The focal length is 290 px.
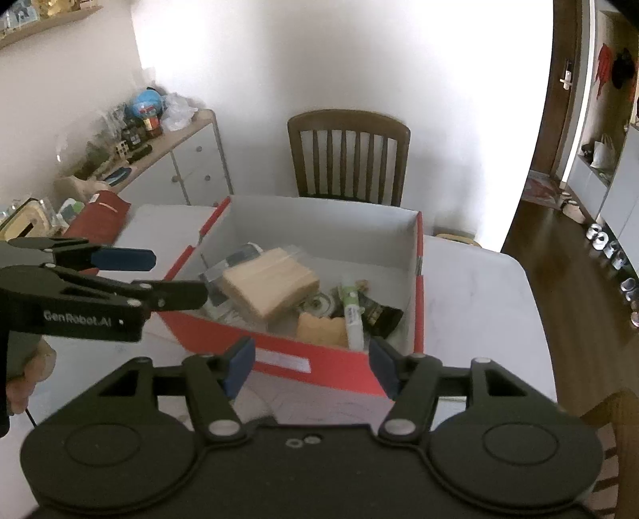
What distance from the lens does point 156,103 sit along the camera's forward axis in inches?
37.53

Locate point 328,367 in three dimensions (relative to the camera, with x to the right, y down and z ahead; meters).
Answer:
(0.015, 0.089, 0.271)

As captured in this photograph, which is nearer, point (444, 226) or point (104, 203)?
point (104, 203)

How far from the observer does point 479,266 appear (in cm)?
42.6

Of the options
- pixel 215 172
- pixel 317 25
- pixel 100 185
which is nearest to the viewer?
pixel 100 185

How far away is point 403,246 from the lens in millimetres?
402

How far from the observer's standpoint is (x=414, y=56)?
74.1 centimetres

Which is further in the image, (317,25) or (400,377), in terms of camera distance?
(317,25)

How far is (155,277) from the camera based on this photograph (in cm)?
46.6

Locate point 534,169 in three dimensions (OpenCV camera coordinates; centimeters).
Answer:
(209.6, -97.7, 210.3)

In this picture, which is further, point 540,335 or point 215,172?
point 215,172

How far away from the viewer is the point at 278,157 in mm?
1166

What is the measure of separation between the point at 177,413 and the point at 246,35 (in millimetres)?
1140

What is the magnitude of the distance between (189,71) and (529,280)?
6.517 ft

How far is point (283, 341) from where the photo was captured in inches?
9.84

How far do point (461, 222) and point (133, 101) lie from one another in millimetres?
1491

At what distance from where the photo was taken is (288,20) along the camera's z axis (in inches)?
29.08

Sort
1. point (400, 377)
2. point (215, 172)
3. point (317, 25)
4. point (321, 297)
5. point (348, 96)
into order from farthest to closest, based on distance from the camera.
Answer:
point (215, 172), point (348, 96), point (317, 25), point (321, 297), point (400, 377)

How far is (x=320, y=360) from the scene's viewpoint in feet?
0.86

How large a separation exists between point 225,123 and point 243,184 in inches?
12.23

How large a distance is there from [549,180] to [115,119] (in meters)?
3.22

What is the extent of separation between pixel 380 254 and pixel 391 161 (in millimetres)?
705

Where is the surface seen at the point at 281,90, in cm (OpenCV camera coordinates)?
(-11.5, -67.3, 94.6)
